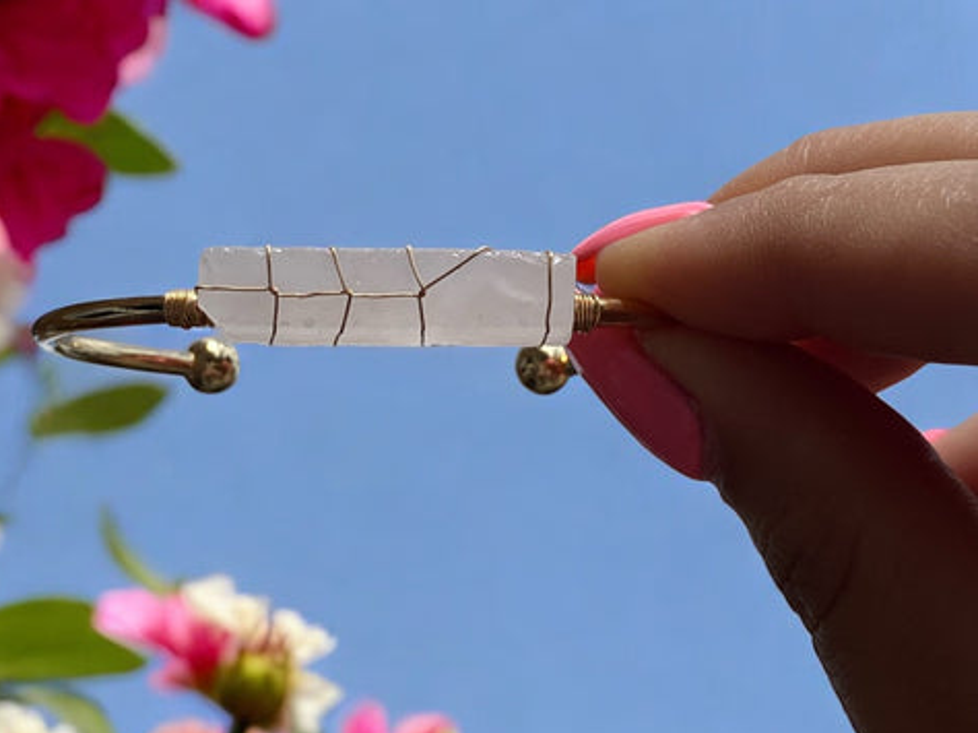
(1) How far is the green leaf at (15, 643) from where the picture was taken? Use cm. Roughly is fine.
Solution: 45cm
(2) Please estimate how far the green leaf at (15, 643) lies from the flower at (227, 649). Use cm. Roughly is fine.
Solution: 5cm
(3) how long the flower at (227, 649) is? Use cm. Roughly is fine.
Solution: 5cm
